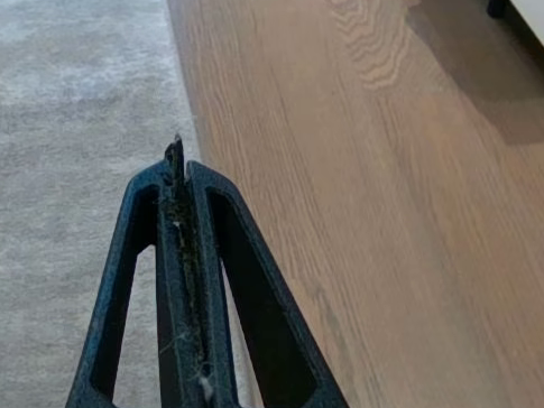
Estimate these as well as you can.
What's the depth of the spot at x=292, y=16 in this frame in inches? -> 49.1in
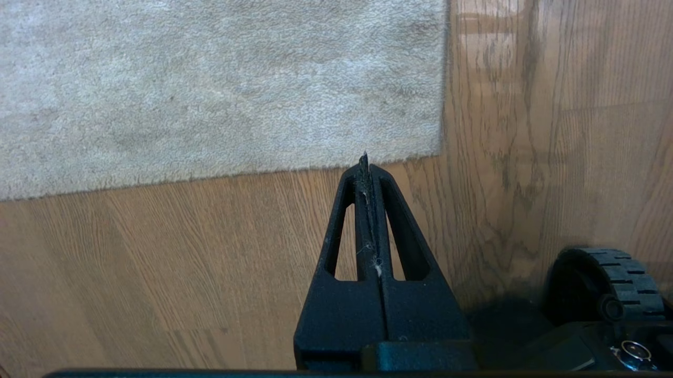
What's the depth of the spot at x=435, y=60 in this frame in inches? -> 15.6in
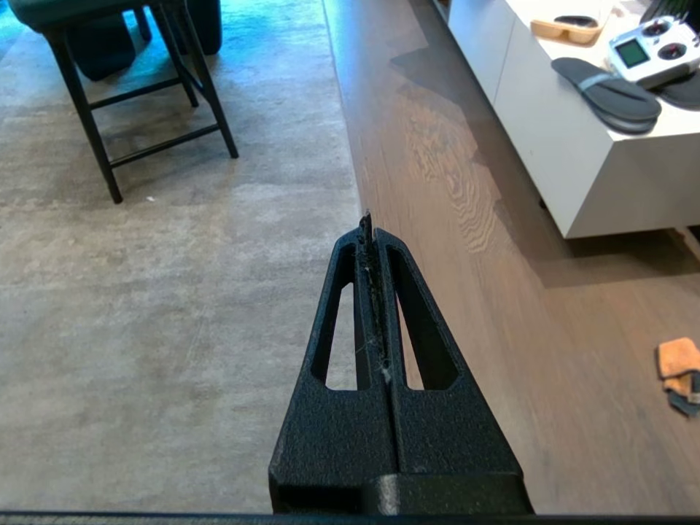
What's the depth of the spot at x=24, y=424 in this frame in inches? -> 39.5in
